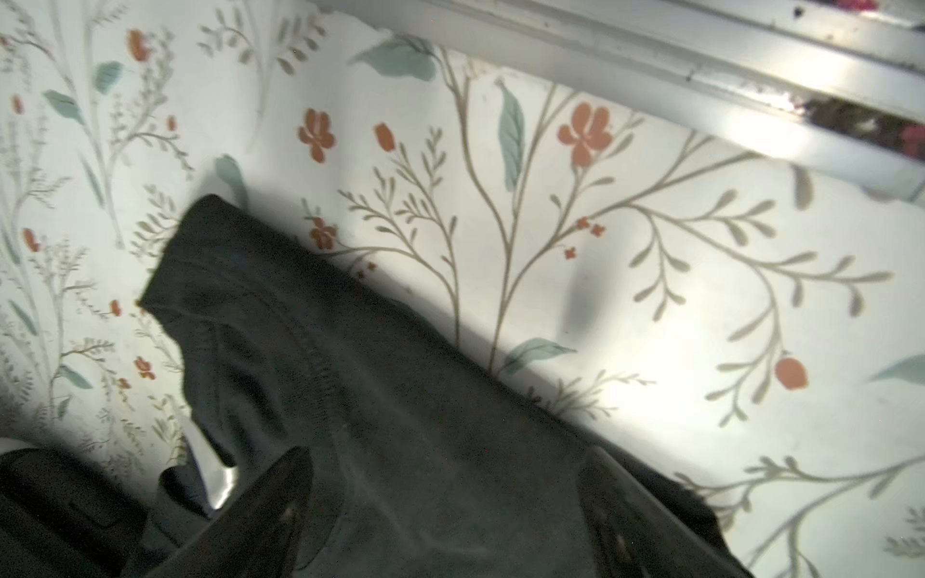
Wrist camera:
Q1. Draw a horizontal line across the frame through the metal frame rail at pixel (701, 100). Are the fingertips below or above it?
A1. In the frame, the fingertips are below the metal frame rail at pixel (701, 100).

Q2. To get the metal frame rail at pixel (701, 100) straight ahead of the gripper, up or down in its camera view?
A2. Up from the camera's view.

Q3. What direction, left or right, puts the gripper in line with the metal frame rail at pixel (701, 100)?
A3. From what I can see, right.

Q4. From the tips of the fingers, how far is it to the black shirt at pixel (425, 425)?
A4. 30 mm.

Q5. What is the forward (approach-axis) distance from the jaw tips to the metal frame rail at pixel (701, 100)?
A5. 36 mm or so.

